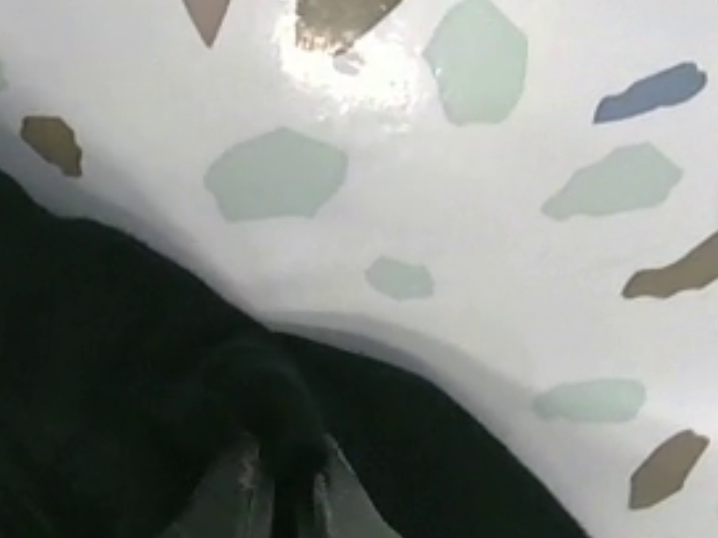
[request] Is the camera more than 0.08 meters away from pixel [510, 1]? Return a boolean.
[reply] true
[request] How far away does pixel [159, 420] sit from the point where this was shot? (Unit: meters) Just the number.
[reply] 0.154
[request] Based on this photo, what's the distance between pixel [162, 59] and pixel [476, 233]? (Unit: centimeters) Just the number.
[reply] 5.4
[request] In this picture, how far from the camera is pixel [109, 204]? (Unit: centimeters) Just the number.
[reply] 14.1
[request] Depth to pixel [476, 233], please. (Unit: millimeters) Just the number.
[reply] 157
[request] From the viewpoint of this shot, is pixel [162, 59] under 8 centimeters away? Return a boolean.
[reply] false
